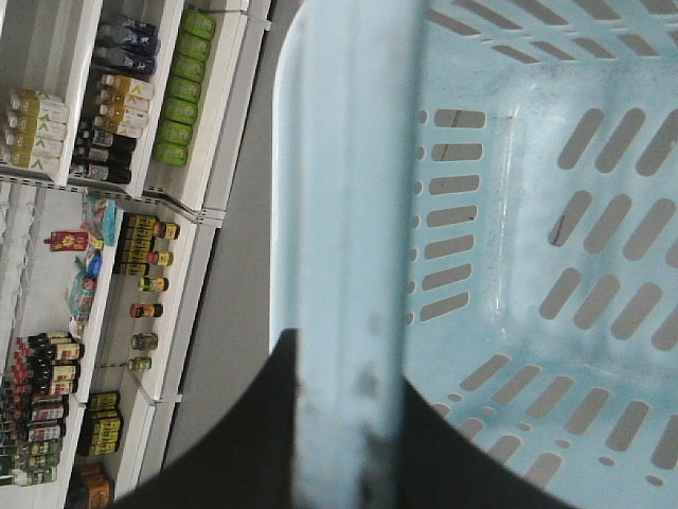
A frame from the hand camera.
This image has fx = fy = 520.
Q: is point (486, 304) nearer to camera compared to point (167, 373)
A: yes
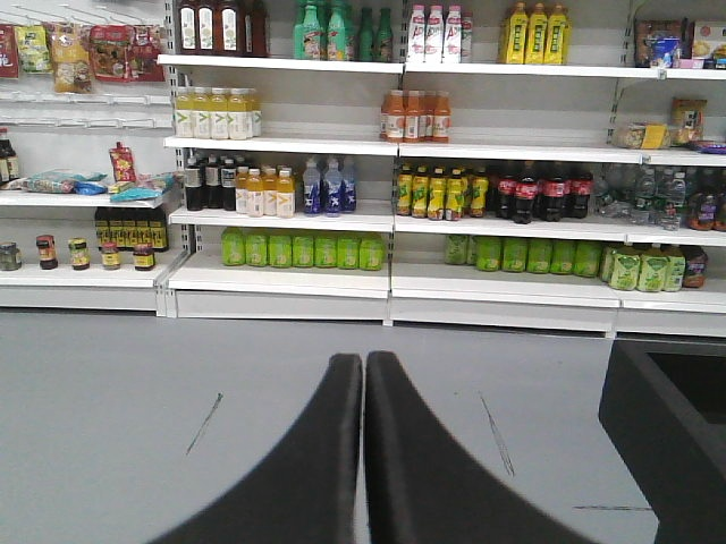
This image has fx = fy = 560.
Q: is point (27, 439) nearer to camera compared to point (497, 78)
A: yes
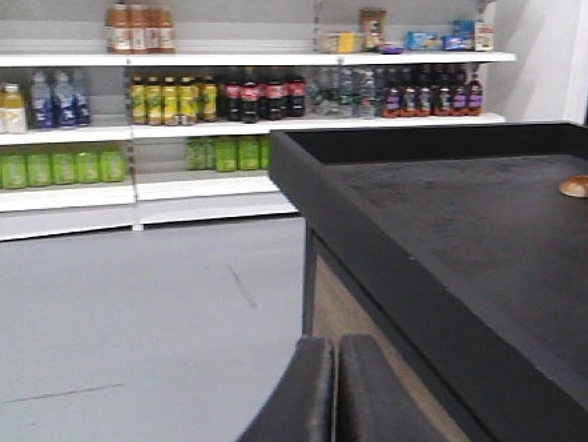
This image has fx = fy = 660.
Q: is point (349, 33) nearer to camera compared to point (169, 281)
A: no
